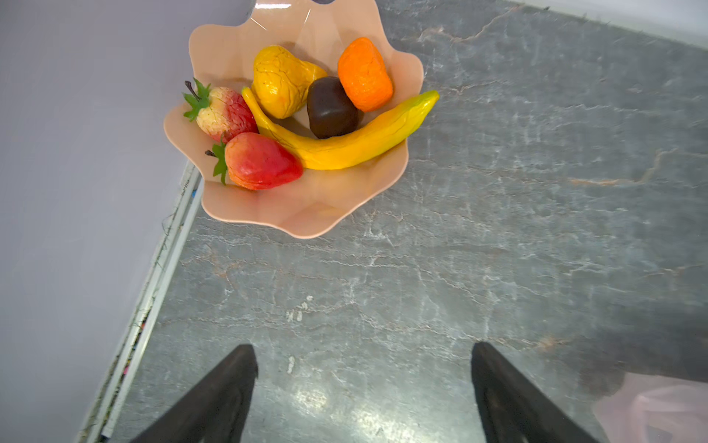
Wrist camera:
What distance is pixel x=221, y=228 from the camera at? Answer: 30.1 cm
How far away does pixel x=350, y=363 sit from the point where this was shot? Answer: 26.9 cm
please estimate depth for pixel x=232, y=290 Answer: 29.0 cm
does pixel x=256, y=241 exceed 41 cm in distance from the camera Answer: no
